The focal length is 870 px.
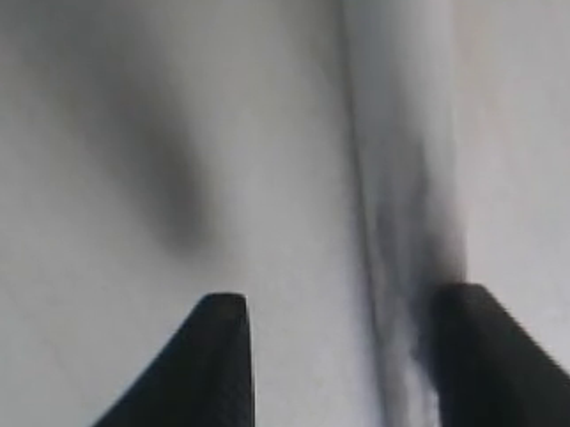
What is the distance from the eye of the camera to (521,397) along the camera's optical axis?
0.088 m

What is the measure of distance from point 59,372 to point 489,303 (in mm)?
73

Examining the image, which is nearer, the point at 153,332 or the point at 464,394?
the point at 464,394

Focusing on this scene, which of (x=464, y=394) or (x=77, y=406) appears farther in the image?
(x=77, y=406)

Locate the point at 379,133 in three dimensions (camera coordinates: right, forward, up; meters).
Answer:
(0.014, 0.126, 0.012)

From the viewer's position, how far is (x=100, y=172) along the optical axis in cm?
13.1

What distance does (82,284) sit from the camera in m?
0.139

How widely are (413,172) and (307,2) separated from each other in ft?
0.098

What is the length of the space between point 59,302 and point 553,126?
0.263 feet

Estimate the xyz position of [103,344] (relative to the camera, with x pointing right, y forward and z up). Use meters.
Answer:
(-0.029, 0.144, -0.020)

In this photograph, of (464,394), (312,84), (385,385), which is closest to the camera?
(464,394)

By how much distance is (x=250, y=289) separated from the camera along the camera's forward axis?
5.50 inches

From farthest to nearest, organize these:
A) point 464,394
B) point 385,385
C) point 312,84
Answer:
point 385,385 > point 312,84 > point 464,394

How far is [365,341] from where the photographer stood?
143 millimetres

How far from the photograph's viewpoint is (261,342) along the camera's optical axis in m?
0.144

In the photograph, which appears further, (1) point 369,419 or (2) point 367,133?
(1) point 369,419

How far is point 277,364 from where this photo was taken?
146 millimetres

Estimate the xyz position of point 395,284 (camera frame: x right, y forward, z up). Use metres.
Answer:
(0.017, 0.137, -0.011)

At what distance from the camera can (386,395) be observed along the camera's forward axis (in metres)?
0.147

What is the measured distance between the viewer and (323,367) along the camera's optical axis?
0.146 metres

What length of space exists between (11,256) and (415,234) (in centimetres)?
6.1
